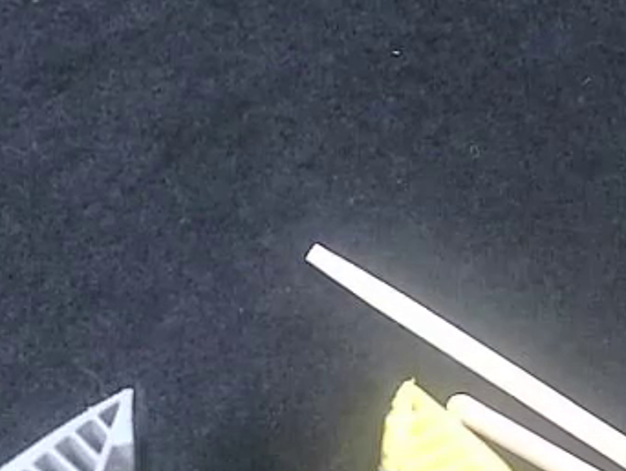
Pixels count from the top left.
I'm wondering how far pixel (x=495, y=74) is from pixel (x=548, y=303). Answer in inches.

About 2.3 inches.

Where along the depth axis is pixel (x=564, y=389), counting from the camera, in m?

About 0.188 meters.

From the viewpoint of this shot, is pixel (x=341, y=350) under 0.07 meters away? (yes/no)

No.

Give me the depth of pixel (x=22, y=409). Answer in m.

About 0.158 meters.

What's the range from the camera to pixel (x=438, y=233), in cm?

About 19.5 centimeters.

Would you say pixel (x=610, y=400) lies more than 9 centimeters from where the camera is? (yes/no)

Yes.

